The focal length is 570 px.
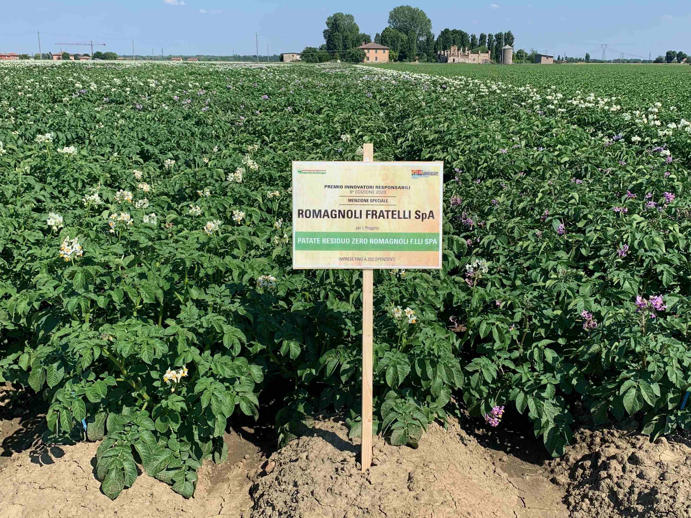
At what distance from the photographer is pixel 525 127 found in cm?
953

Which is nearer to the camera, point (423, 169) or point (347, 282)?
point (423, 169)

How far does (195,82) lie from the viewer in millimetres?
21099

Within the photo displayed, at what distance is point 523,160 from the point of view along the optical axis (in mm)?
6900

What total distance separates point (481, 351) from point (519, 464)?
73 cm

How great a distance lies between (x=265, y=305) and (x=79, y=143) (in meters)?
6.99

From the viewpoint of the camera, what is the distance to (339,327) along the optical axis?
3399mm

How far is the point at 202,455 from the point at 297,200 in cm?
157

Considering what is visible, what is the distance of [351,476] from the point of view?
2.98 m

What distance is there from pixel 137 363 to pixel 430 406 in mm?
1614

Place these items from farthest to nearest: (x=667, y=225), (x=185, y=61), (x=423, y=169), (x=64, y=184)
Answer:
(x=185, y=61) → (x=64, y=184) → (x=667, y=225) → (x=423, y=169)

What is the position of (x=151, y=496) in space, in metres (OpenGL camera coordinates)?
(-1.00, -1.23, -3.06)

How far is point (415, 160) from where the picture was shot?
29.4 ft

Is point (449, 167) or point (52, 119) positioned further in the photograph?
point (52, 119)

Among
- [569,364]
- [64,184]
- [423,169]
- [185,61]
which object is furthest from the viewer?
[185,61]

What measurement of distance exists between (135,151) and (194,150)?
0.80m

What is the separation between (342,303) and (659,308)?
1846mm

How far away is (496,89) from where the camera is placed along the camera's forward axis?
18.0 meters

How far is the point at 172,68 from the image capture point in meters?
35.6

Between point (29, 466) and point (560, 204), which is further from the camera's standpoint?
point (560, 204)

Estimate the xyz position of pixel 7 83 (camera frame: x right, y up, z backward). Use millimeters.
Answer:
(-10346, 5417, -17922)

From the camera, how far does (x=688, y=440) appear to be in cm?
308

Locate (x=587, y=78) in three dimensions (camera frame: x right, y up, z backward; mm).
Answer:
(14480, 10834, -32898)
